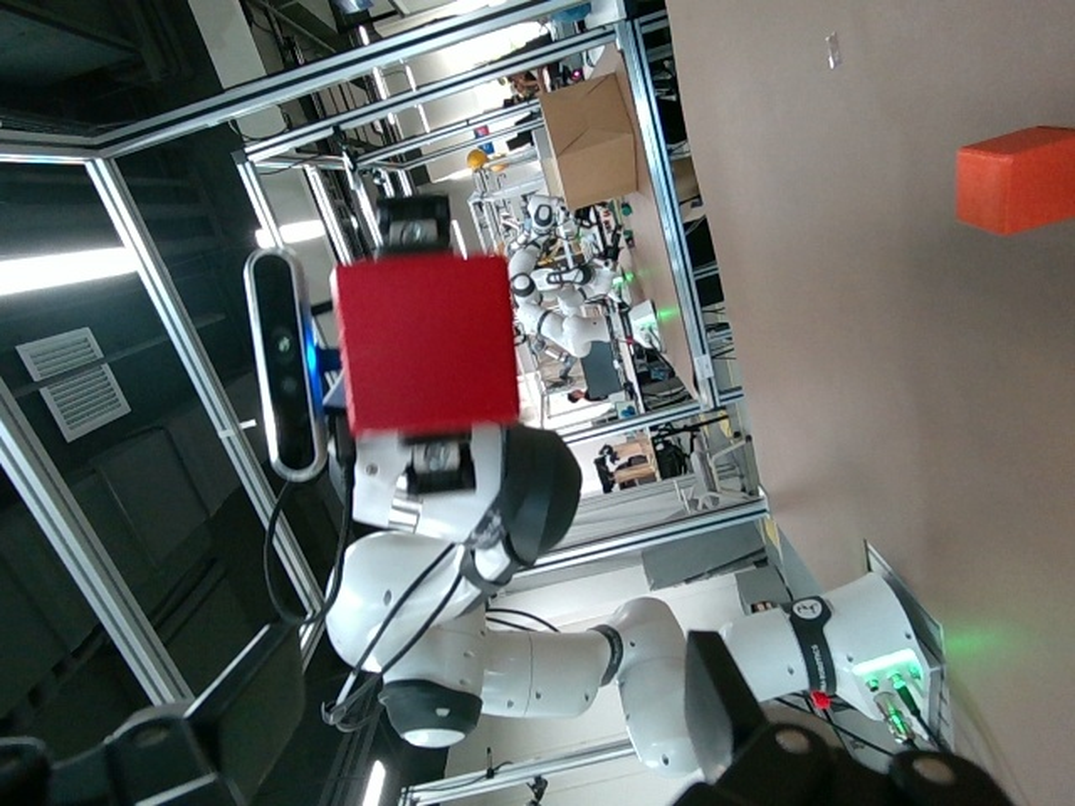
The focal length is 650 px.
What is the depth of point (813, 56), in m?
0.69
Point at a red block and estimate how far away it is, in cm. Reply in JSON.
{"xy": [424, 348], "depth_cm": 20.5}
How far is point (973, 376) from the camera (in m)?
0.56
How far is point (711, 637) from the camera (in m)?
0.14
